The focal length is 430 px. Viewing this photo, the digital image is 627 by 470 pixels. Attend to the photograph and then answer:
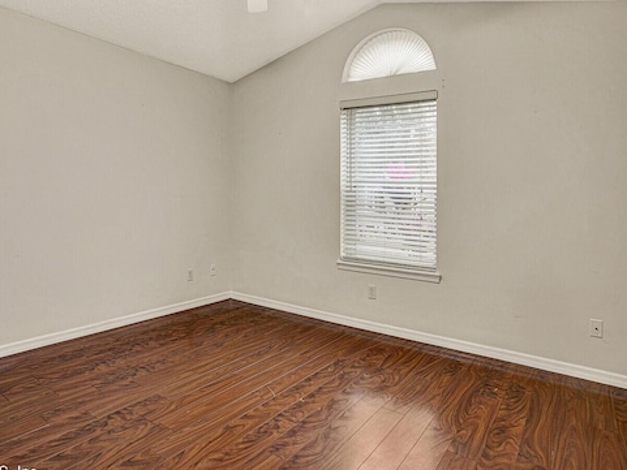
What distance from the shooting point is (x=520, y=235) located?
298 cm

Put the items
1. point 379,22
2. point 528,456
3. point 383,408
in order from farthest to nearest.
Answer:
point 379,22
point 383,408
point 528,456

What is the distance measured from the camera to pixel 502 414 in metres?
2.33

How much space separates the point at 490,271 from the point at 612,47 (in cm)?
161

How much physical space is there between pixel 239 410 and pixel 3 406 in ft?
4.20

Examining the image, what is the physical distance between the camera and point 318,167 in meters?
3.99

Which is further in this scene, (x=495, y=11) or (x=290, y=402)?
(x=495, y=11)

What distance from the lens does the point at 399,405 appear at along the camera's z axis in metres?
2.43

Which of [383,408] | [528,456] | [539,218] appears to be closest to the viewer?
[528,456]

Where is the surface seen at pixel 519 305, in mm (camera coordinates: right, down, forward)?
(1436, 487, 3025)

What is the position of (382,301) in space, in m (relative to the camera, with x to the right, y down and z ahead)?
(0.58, 0.56, 3.67)

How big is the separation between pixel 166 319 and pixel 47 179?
157 cm

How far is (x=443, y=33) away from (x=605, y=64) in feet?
3.66

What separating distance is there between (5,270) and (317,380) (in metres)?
2.30

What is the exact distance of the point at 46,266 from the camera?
3.24 meters

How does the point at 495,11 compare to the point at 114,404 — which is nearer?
the point at 114,404

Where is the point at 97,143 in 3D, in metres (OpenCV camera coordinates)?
(-1.77, -0.75, 3.50)

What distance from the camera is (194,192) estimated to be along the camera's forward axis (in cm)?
434

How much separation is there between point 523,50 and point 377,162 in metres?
1.33

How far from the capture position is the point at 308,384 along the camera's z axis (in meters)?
2.70

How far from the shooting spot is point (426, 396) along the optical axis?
254 centimetres

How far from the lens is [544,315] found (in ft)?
9.63
